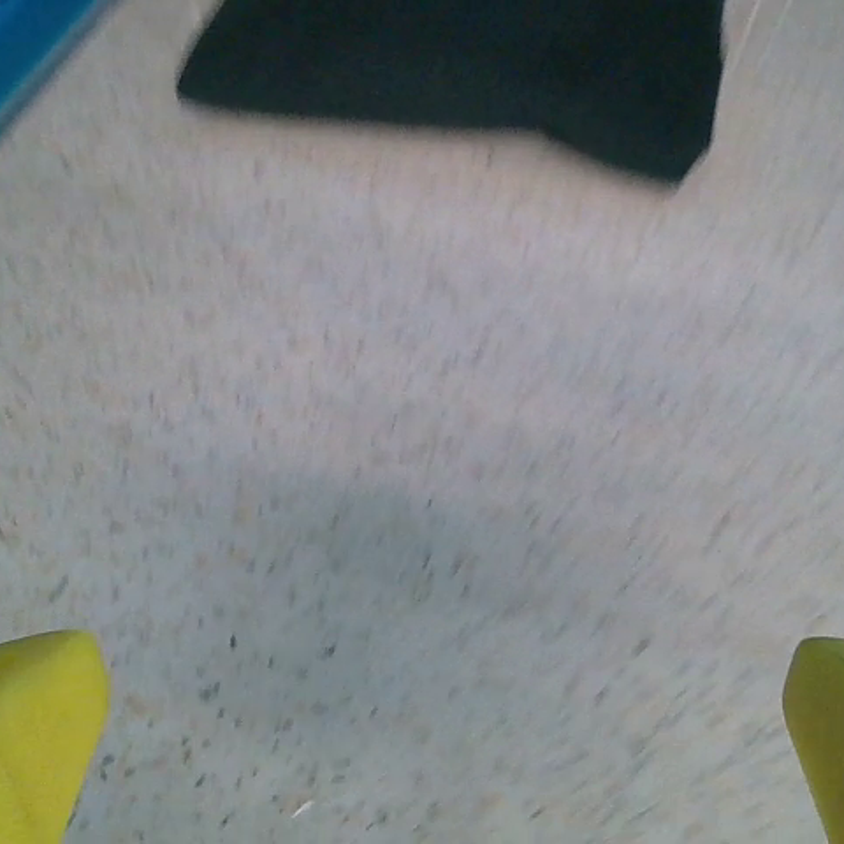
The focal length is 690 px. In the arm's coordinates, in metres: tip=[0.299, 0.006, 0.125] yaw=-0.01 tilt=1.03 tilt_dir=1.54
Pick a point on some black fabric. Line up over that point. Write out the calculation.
Black fabric: pixel (616, 78)
Going straight down, the gripper lands at: (426, 758)
Error right in the image ≈ 0.077 m
Error up in the image ≈ 0.271 m
Image right, in the arm's axes = (cos(yaw), sin(yaw)) = (cos(-0.01), sin(-0.01)) = (1.000, -0.010)
Image up, in the arm's axes = (-sin(yaw), cos(yaw)) = (0.010, 1.000)
Move = error right × image right + error up × image up = 0.077 × (1.000, -0.010) + 0.271 × (0.010, 1.000) = (0.080, 0.270) m
Goal = tip + move = (0.299, 0.006) + (0.080, 0.270) = (0.379, 0.276) m
Distance to move = √(0.080² + 0.270²) = 0.282 m
Lined up before moving (within 0.02 m)? 0.282 ≥ 0.02, so no
